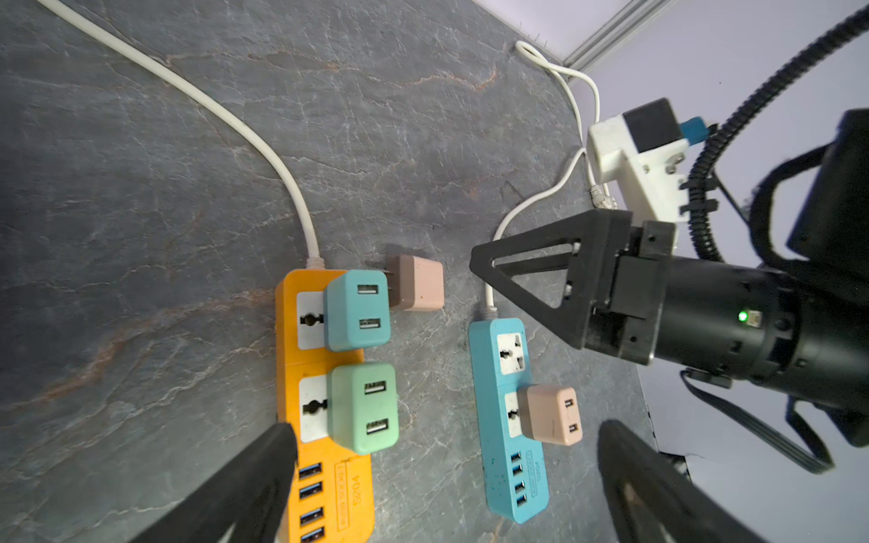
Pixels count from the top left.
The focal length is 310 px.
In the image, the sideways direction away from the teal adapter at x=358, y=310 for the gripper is right.
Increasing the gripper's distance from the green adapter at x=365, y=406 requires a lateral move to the right.
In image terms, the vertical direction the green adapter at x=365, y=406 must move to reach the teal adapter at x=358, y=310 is up.
